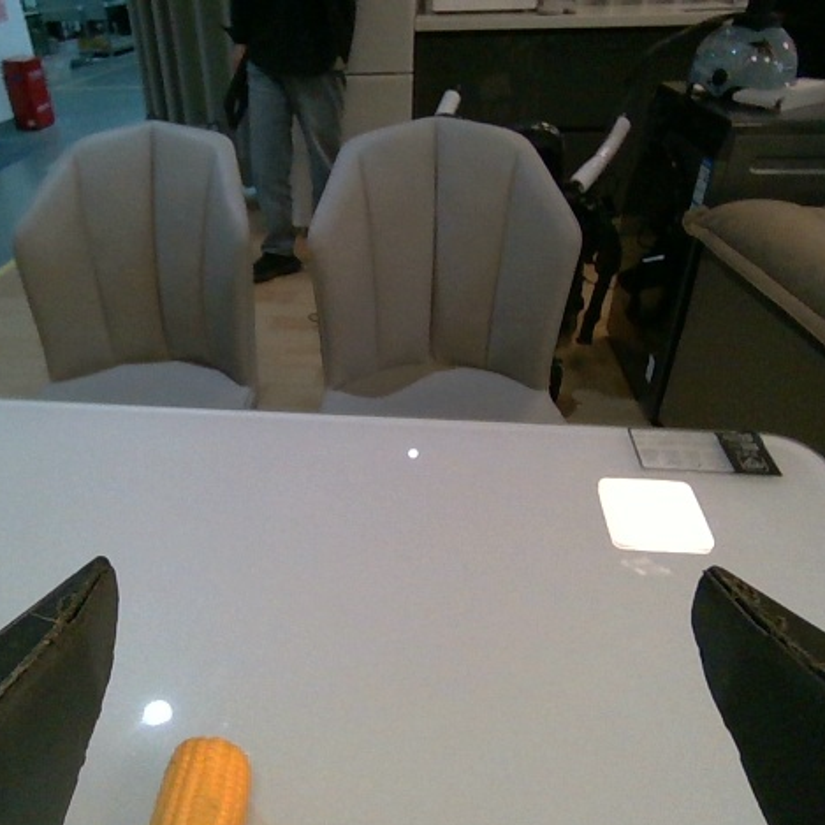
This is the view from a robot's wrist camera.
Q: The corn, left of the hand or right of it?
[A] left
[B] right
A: [A]
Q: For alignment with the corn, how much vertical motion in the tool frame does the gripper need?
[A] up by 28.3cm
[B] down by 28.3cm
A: [B]
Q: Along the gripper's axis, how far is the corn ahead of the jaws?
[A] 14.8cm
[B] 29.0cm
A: [A]
